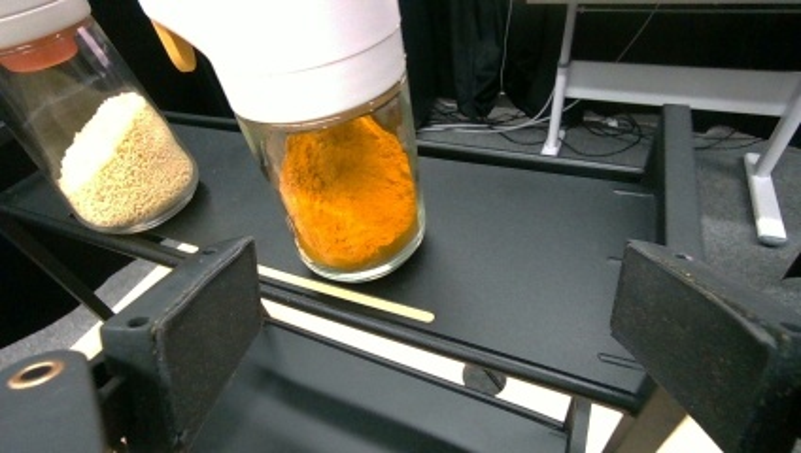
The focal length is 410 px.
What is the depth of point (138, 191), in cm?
19.3
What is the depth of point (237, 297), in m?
0.085
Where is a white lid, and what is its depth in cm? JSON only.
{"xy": [305, 55], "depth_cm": 9.8}
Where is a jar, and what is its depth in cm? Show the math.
Position in the image: (87, 125)
Edges: (26, 150), (132, 78)
Size in pixels = √((132 - 26)² + (150 - 78)²) = 128 px
Actual size ≈ 5.4 cm
Distance from the camera = focal length × actual size / size in pixels = 410 × 5.4 / 128 = 17.3 cm
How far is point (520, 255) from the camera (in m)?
0.163
